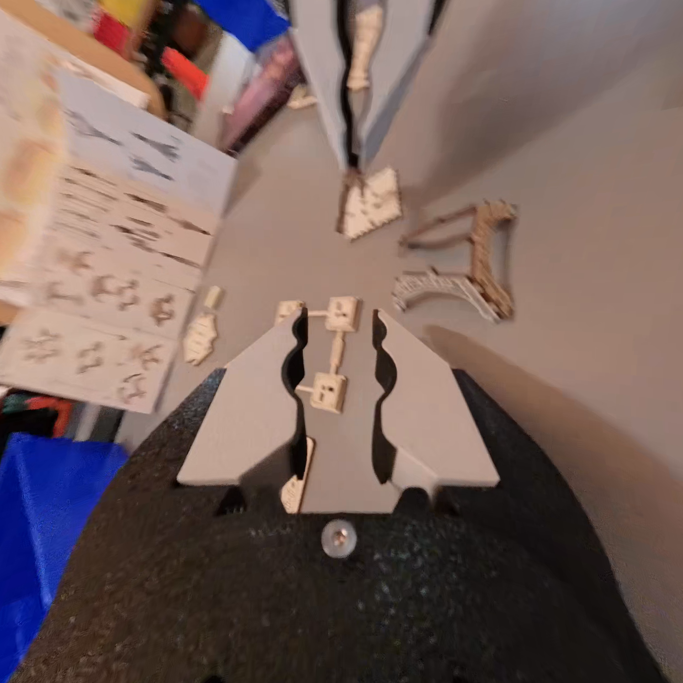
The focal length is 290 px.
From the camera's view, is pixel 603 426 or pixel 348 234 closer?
pixel 603 426

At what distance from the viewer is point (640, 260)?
0.409ft

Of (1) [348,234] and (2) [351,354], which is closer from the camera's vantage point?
(2) [351,354]

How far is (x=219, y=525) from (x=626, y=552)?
148mm

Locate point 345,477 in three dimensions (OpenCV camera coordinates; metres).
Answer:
(0.002, 0.087, 0.183)

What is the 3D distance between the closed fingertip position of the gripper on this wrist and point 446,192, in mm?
116

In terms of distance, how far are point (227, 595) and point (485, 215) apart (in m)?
0.172

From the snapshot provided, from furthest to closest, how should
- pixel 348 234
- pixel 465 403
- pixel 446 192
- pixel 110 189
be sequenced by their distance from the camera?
1. pixel 110 189
2. pixel 348 234
3. pixel 446 192
4. pixel 465 403

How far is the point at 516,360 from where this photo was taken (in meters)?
0.144

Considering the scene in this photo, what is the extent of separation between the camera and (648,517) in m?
0.107

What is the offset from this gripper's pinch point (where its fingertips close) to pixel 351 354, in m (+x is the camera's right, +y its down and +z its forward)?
(0.007, 0.023, 0.051)

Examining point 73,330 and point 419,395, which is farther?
point 73,330

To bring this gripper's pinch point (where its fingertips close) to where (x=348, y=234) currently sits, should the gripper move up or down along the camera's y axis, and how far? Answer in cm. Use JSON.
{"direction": "up", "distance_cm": 7.2}

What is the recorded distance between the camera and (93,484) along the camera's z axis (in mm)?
280

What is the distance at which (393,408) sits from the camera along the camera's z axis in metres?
0.081

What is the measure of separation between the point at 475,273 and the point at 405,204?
0.322 ft

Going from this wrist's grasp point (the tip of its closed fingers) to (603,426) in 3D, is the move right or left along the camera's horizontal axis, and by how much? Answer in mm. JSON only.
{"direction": "right", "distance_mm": 109}

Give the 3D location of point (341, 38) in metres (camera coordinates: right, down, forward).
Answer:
(0.000, -0.133, 0.126)

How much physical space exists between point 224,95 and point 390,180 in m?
0.472

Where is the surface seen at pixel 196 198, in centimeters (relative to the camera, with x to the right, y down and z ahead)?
(-18.0, -17.8, 35.6)

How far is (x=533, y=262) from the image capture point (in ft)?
0.490

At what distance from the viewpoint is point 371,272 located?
0.211 meters

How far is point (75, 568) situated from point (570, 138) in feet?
0.809

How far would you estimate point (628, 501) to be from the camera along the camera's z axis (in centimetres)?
11.1

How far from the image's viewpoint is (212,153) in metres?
0.318

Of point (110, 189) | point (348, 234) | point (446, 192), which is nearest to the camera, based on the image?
point (446, 192)

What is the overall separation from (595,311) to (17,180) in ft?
1.768
